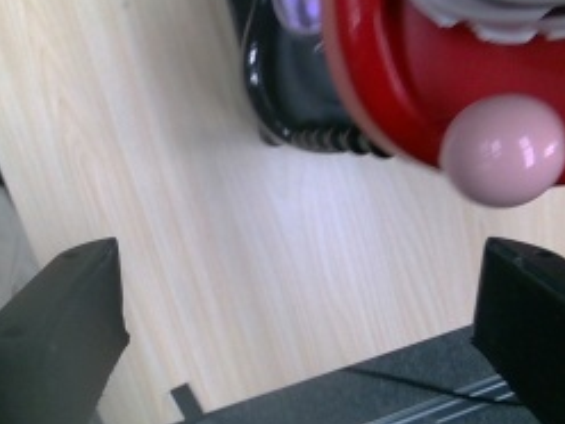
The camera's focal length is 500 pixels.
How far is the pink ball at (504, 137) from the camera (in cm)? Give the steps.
Real span ≈ 3.0 cm
Endpoints: (504, 94), (504, 206)
Span in the image = 206 − 94 = 112 px
Depth = focal length × real span ÷ span in the image = 500 × 3.0 ÷ 112 = 13.4 cm
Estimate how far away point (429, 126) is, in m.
0.155
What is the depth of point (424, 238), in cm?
50.3
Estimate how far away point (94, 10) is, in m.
0.421
